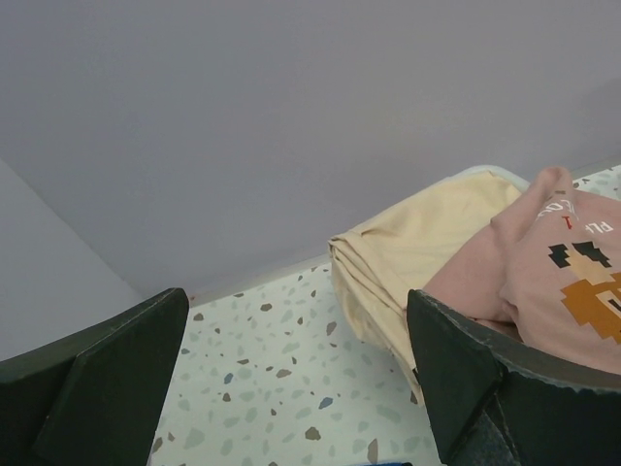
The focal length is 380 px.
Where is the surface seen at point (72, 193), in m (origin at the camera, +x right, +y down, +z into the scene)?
(-0.316, -0.055, 0.484)

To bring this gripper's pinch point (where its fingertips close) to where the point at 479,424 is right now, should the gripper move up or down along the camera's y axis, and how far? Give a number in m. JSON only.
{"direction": "down", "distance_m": 0.018}

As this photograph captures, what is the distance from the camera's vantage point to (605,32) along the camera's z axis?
468 millimetres

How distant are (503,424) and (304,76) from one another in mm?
428

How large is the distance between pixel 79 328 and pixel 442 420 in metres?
0.498

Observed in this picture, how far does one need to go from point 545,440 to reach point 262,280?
58.2cm

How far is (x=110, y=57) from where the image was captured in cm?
38.6

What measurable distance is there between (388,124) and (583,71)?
0.272 metres

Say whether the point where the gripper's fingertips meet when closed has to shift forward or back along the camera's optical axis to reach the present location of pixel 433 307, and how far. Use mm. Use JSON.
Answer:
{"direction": "back", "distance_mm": 28}

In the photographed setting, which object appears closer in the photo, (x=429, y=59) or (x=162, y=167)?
(x=429, y=59)

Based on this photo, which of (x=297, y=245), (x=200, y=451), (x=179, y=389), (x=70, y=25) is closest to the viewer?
(x=70, y=25)

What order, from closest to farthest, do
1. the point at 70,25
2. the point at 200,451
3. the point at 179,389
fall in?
the point at 70,25, the point at 200,451, the point at 179,389

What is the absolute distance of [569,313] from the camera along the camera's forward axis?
26.7 cm

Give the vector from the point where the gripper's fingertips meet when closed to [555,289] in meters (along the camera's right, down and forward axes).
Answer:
(0.186, 0.016, 0.130)

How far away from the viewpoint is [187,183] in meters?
0.508

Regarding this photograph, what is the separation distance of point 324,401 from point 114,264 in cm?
37.5

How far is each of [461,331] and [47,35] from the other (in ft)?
1.497

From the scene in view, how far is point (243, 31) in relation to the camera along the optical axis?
0.391 m

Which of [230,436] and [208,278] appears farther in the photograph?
[208,278]

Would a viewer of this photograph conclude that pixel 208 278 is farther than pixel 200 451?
Yes

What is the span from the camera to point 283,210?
1.873 ft

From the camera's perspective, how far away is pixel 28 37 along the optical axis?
362 mm

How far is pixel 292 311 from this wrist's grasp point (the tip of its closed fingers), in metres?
0.432

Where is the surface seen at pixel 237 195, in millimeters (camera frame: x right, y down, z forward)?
(-113, -57, 536)

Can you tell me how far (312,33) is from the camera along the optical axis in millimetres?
405

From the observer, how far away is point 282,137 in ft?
1.597

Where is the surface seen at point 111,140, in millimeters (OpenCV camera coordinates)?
(-245, -114, 447)
